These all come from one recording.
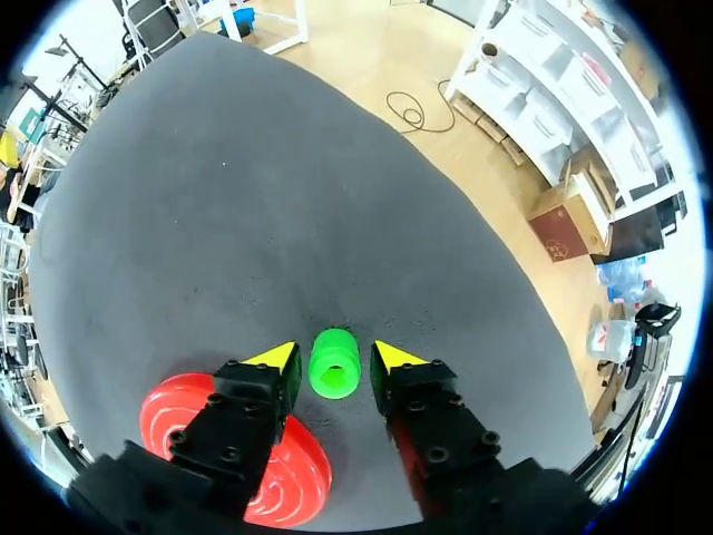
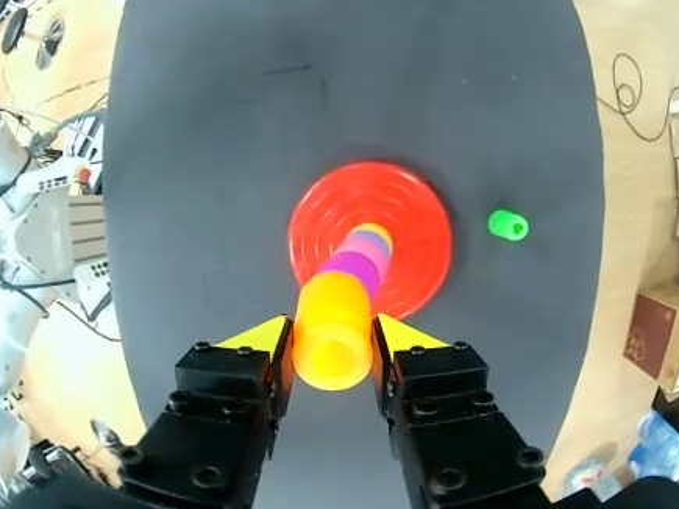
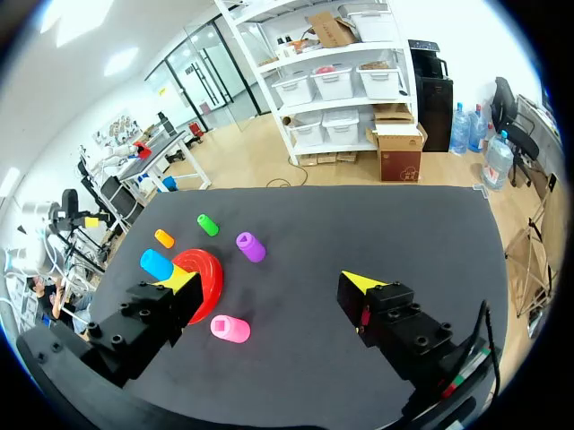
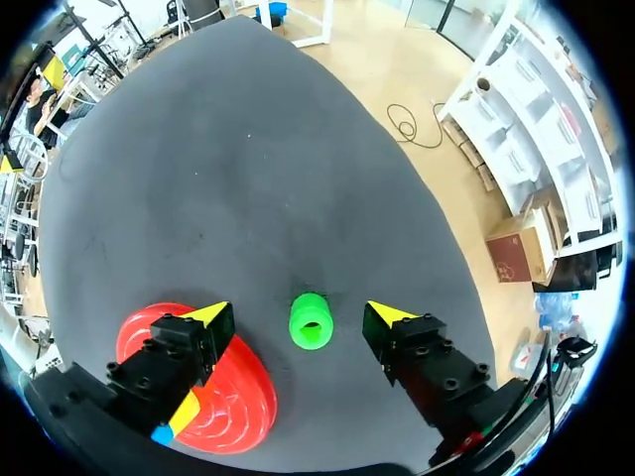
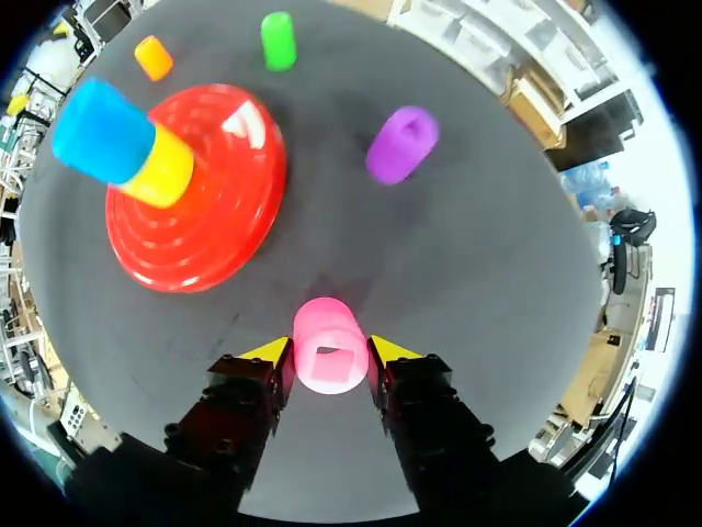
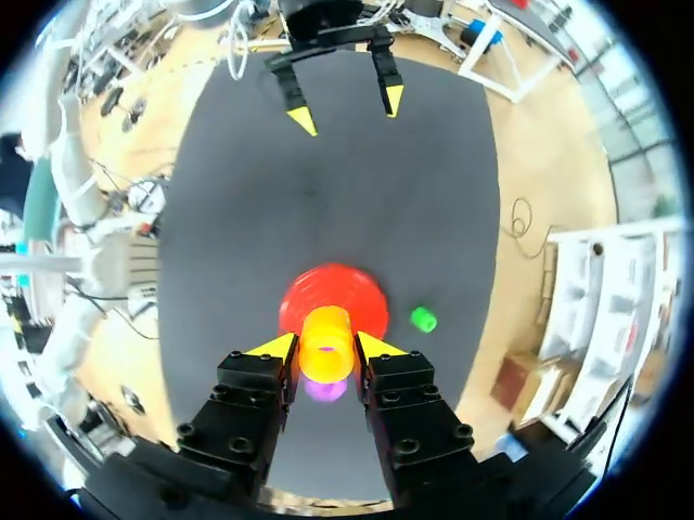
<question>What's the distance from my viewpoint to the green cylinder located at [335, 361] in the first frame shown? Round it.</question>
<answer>Depth: 0.10 m.</answer>
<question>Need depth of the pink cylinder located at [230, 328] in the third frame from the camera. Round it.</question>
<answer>0.21 m, roughly.</answer>
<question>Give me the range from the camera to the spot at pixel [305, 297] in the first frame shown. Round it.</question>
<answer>It's about 0.15 m away.</answer>
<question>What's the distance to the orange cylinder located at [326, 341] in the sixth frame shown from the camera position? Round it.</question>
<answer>I'd say 0.10 m.</answer>
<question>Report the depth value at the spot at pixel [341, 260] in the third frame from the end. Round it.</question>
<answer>Around 0.16 m.</answer>
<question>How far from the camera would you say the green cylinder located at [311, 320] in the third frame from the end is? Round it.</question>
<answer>Roughly 0.11 m from the viewpoint.</answer>
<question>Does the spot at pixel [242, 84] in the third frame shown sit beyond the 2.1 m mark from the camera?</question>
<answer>yes</answer>
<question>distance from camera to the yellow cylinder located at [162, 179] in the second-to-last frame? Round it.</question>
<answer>The depth is 0.11 m.</answer>
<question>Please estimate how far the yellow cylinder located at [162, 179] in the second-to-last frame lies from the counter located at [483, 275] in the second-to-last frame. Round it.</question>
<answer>About 0.25 m, straight-line.</answer>
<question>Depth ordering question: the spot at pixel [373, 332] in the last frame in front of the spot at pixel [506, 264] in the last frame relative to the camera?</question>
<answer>yes</answer>
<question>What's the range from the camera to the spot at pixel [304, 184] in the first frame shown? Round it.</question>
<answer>It's 0.16 m away.</answer>
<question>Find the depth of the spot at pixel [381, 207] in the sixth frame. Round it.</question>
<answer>About 0.36 m from the camera.</answer>
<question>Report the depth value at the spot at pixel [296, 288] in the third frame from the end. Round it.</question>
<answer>Roughly 0.15 m.</answer>
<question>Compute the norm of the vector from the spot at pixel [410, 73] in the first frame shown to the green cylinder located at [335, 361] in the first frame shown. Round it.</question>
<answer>Just about 1.58 m.</answer>
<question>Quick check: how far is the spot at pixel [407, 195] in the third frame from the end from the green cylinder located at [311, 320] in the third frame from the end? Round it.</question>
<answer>About 0.13 m, straight-line.</answer>
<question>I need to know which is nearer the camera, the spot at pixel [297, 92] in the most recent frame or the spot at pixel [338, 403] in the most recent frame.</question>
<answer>Should be the spot at pixel [297, 92] in the most recent frame.</answer>
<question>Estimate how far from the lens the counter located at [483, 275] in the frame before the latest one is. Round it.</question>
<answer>It's 0.17 m away.</answer>
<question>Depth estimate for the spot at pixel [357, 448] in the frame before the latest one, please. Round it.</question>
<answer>Estimated at 0.16 m.</answer>
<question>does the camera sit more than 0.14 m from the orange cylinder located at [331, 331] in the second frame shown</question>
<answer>no</answer>
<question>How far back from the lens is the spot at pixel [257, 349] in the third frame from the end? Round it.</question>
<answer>Maybe 0.15 m.</answer>
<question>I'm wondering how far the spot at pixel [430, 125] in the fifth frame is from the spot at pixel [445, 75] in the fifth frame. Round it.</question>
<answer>The distance is about 0.14 m.</answer>
